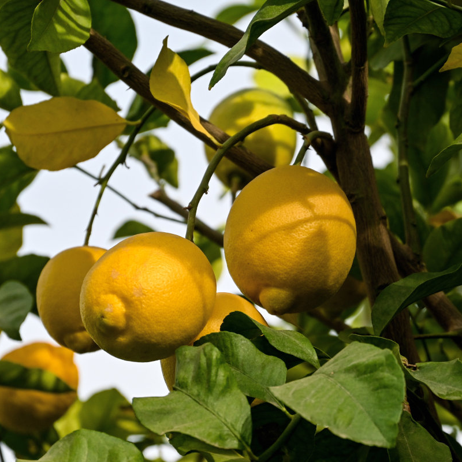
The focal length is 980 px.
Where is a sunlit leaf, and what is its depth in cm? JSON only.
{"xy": [62, 131], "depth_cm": 61.1}
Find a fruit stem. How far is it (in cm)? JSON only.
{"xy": [220, 156], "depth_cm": 54.5}
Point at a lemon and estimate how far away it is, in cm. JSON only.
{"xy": [290, 238], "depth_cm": 51.7}
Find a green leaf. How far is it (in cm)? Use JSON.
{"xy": [442, 283], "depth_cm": 54.2}
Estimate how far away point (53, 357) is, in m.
0.830
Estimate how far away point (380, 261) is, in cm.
59.3
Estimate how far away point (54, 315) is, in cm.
58.9
